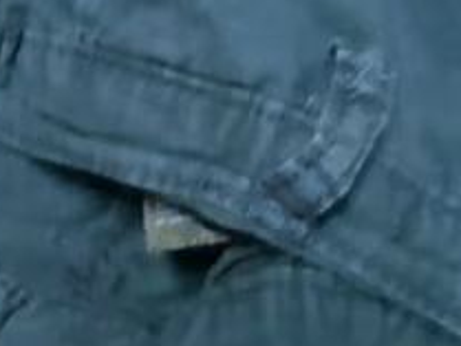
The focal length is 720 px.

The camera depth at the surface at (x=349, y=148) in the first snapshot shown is 0.16 metres.
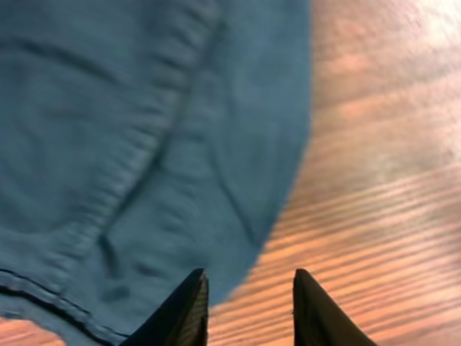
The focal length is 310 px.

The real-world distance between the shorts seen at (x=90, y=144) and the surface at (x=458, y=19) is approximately 0.17 metres.
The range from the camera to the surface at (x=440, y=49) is 0.13 metres.
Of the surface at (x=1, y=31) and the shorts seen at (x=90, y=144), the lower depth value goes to the surface at (x=1, y=31).
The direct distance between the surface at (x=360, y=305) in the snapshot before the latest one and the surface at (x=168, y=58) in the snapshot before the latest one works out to 0.07 metres.
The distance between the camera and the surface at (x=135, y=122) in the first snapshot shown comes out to 0.15 metres.
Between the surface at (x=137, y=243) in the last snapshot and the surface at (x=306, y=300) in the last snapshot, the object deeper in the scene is the surface at (x=137, y=243) in the last snapshot.
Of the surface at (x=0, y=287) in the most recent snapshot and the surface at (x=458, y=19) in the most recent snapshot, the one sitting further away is the surface at (x=0, y=287) in the most recent snapshot.
